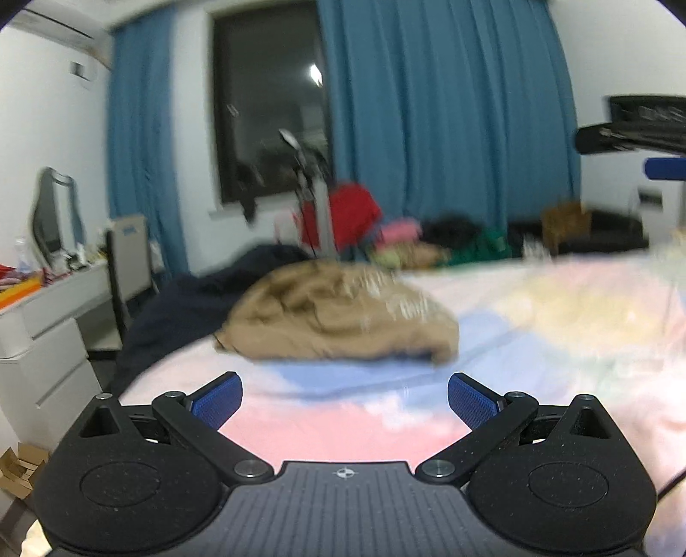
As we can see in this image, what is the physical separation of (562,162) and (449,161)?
877mm

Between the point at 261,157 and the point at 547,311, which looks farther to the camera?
the point at 261,157

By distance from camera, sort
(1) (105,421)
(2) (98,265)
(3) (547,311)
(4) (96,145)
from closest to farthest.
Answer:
(1) (105,421)
(3) (547,311)
(2) (98,265)
(4) (96,145)

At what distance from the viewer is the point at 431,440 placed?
0.301 meters

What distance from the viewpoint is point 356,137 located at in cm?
168.7

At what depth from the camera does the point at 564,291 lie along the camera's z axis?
559 mm

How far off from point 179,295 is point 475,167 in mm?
1750

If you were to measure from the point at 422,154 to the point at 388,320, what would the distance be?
61.02 inches

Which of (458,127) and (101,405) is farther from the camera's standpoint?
(458,127)

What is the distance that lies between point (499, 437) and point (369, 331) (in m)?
0.399

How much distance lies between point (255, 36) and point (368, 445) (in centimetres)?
249.4

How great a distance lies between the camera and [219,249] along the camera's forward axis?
6.551 ft

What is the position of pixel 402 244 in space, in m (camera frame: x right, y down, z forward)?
(0.295, -0.304, 1.656)

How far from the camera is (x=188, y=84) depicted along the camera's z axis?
5.370ft

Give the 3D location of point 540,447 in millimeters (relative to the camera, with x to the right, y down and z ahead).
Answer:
(46, 35, 60)

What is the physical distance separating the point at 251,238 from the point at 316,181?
0.835 meters

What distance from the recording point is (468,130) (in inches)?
64.28

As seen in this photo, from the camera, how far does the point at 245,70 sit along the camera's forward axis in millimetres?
1689

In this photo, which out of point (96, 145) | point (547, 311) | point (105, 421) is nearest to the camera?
point (105, 421)

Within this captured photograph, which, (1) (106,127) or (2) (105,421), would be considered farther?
(1) (106,127)

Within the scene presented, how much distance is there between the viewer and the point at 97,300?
1.105 meters

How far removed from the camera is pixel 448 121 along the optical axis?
161.8cm

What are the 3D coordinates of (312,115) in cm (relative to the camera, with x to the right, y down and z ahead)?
(-22.2, -120.6, 181.2)
